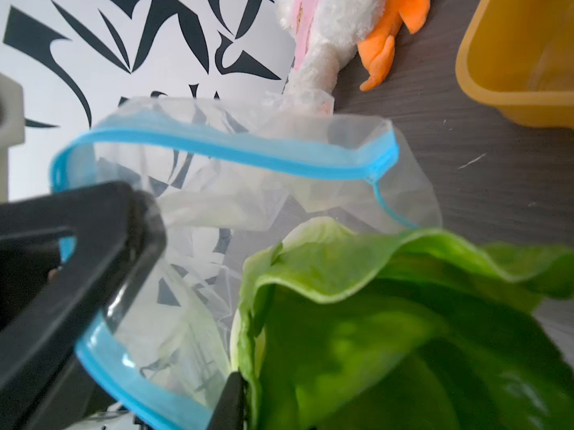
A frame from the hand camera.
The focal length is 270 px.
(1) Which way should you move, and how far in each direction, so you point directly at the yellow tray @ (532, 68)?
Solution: right 217 mm, up 101 mm
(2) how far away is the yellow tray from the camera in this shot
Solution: about 223 mm
